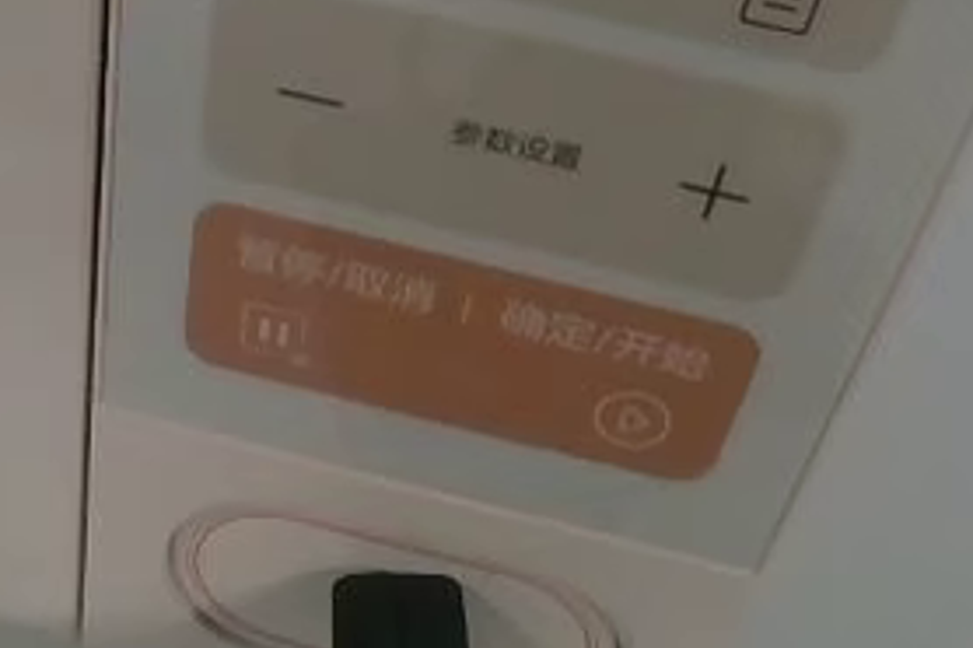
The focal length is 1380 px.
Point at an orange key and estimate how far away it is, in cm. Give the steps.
Position in the image: (477, 348)
Endpoints: (192, 278), (736, 411)
Size in pixels = sqrt((736 - 192)**2 + (411 - 278)**2) = 560 px
True size ~ 5.8 cm
Depth = focal length * true size / size in pixels = 1380 * 5.8 / 560 = 14.3 cm
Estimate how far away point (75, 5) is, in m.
0.132
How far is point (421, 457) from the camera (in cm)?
15.4
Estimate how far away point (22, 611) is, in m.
0.191
